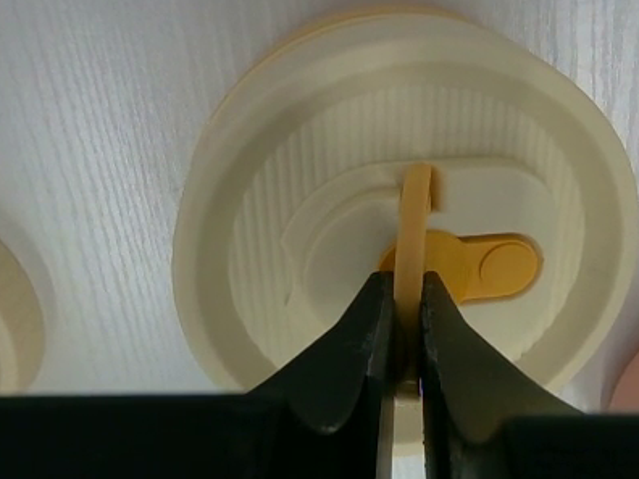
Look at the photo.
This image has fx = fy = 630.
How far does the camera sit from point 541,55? around 19.1cm
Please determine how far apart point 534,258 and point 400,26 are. around 6.3cm
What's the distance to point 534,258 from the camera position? around 14.7cm
